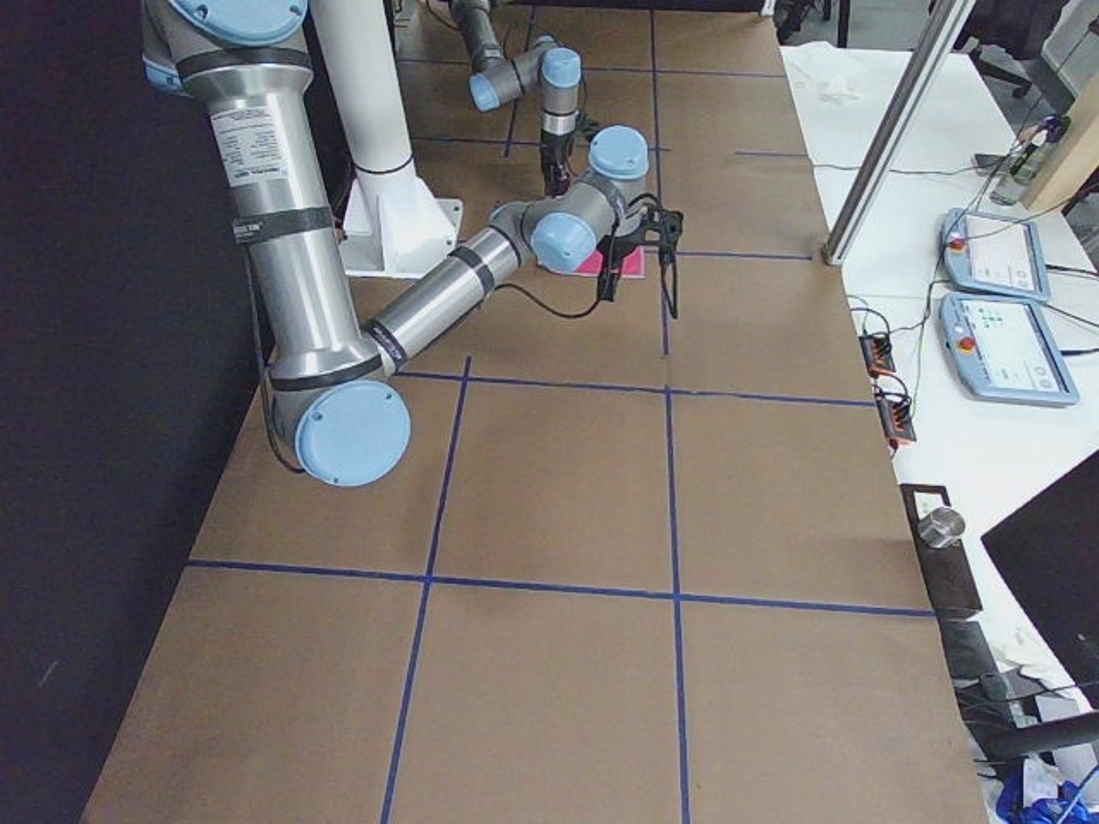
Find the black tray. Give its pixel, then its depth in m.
(947, 579), 1.061 m
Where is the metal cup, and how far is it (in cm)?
(943, 526), 109.6 cm
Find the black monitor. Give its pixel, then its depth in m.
(1046, 555), 0.890 m
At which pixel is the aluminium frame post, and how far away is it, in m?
(940, 31), 1.023 m
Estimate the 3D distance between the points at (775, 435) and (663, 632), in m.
0.437
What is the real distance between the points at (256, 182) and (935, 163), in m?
1.945
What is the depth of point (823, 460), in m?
1.152
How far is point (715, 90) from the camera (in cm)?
186.8
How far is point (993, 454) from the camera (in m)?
1.277
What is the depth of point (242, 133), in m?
0.569
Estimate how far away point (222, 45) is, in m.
0.532
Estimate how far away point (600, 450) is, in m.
1.159
